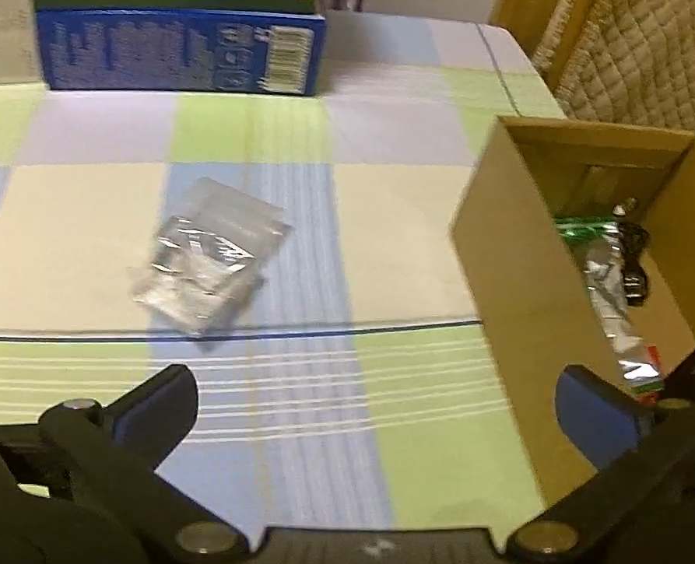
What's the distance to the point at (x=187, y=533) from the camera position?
Around 64 millimetres.
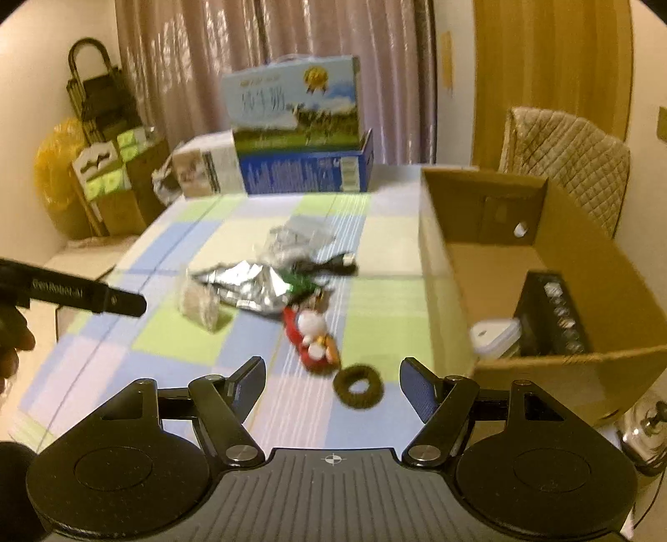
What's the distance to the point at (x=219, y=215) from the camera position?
Around 630 millimetres.
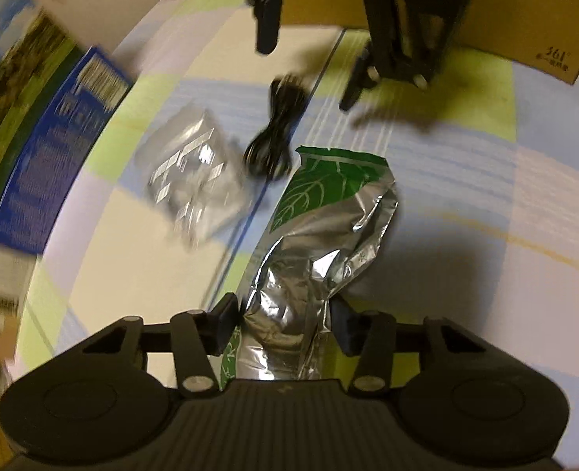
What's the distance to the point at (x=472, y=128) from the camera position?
Around 175 millimetres.
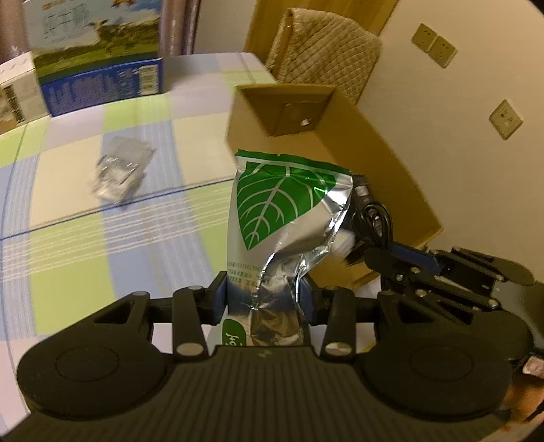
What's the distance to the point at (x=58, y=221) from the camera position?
Around 302 millimetres.
